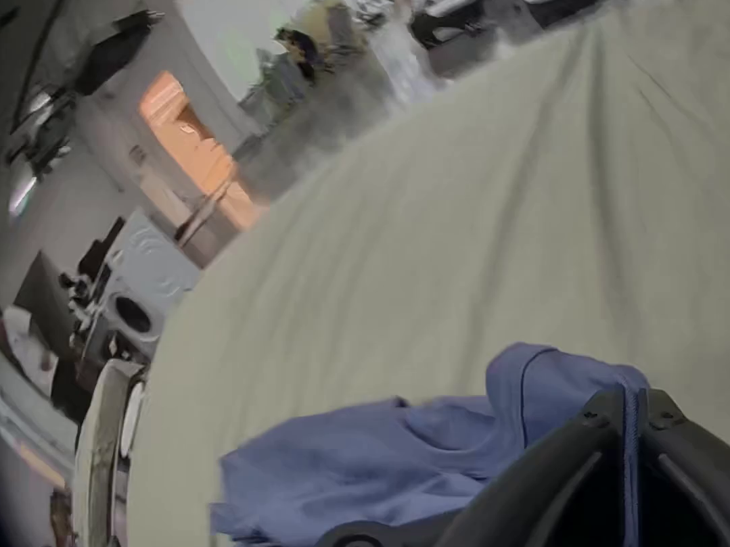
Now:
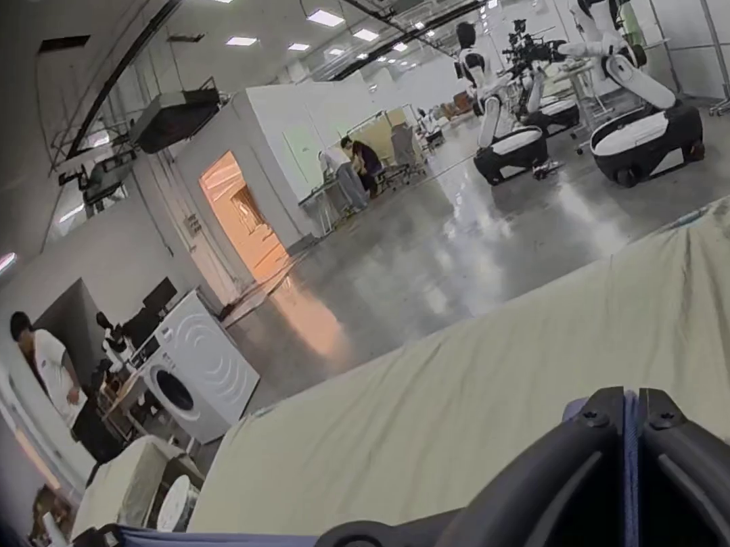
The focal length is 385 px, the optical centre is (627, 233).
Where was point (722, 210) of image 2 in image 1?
[626, 5]
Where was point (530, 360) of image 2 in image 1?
[410, 145]
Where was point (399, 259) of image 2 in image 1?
[342, 142]
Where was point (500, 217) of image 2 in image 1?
[438, 80]
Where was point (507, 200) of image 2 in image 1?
[443, 62]
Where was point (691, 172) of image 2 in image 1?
hidden
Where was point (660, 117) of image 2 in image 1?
out of view
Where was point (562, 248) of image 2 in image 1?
hidden
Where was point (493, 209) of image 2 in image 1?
[430, 73]
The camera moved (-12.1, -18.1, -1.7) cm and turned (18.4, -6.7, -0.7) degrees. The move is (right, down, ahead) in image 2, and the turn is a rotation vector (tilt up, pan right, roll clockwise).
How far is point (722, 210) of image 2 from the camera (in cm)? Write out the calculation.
Match in image 1: (626, 5)
Lens distortion: too large to triangulate
Depth ≈ 86.7 cm
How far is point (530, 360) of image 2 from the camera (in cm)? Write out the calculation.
Match in image 1: (410, 145)
Lens distortion: too large to triangulate
Depth ≈ 64.7 cm
